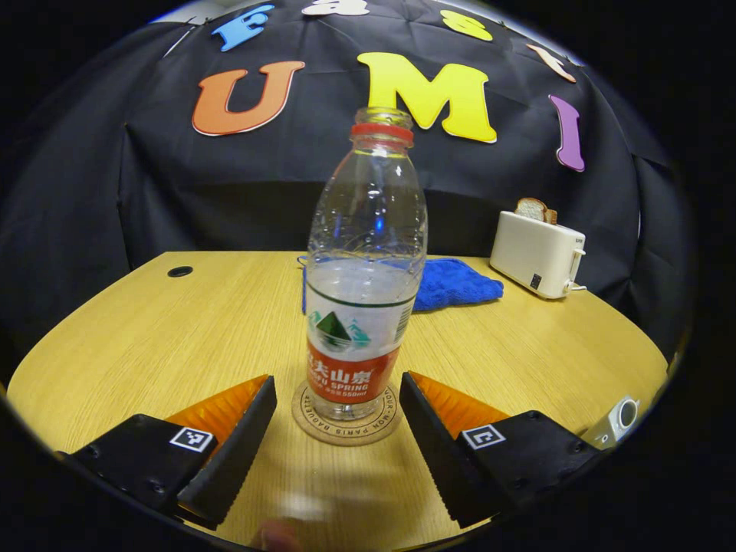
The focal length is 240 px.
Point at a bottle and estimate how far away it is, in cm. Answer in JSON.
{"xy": [368, 238], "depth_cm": 9.4}
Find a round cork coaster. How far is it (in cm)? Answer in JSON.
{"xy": [337, 432], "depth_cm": 13.7}
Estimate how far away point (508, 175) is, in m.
0.448
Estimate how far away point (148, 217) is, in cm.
50.6
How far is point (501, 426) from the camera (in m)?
0.065
